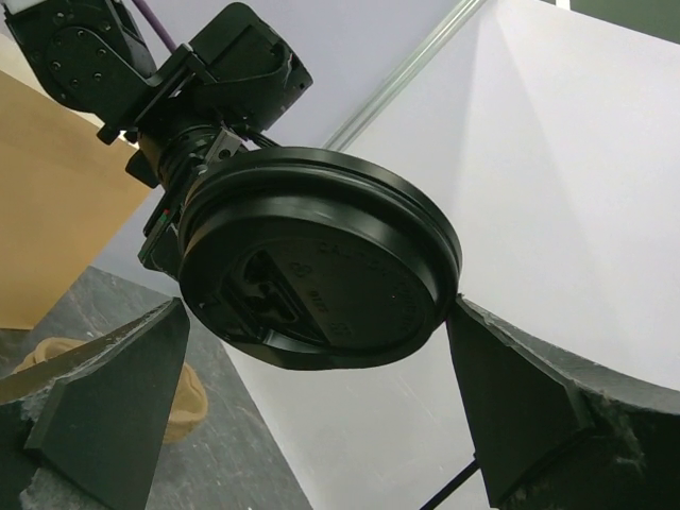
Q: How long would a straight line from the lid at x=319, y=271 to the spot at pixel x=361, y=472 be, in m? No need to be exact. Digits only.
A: 0.70
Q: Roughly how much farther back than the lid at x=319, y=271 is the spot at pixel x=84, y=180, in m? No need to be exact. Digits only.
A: 0.32
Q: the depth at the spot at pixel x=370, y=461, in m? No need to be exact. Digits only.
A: 0.74
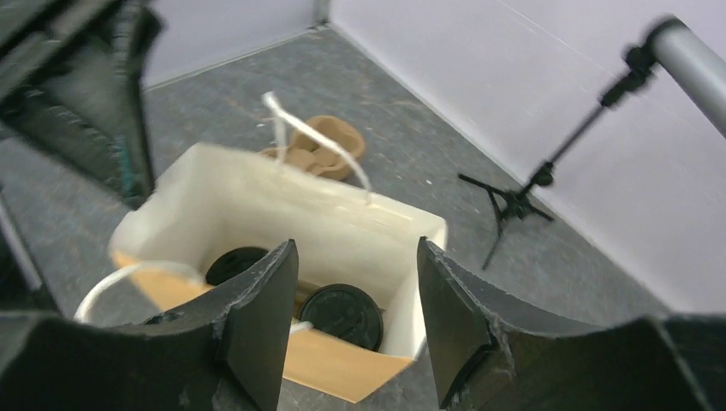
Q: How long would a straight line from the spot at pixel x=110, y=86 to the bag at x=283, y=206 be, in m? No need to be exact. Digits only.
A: 0.17
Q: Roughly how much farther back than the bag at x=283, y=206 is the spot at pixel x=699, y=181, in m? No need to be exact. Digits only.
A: 0.17
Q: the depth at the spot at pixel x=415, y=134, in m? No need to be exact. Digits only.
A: 0.73
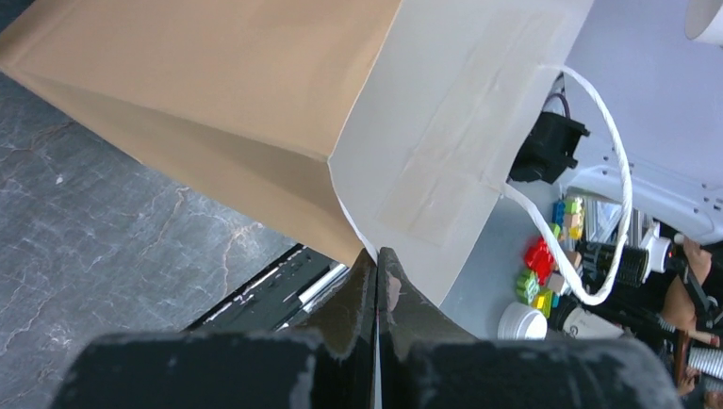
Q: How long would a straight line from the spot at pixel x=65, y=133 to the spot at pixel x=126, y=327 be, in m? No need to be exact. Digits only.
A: 0.16
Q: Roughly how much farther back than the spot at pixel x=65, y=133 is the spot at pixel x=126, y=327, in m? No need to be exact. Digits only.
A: 0.05
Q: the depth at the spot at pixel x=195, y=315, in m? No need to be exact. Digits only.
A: 0.38
